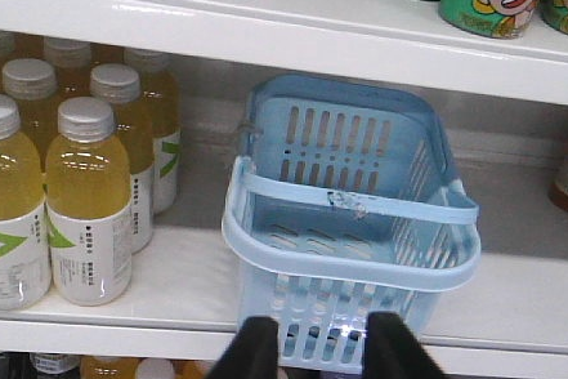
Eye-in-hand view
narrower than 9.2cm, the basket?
no

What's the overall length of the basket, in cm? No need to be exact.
29cm

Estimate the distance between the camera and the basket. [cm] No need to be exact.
48cm

